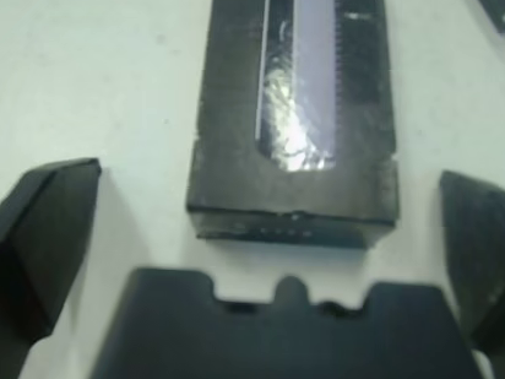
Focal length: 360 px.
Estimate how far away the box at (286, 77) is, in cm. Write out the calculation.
Physical span ~ 5.3 cm
Endpoints: (204, 73), (389, 84)
Span in the image = sqrt((389 - 204)**2 + (84 - 73)**2) = 185 px
Depth = focal length * physical span / span in the image = 360 * 5.3 / 185 = 10.3 cm
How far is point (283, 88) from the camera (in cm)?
10.2
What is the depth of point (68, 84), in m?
0.13
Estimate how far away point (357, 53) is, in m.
0.11
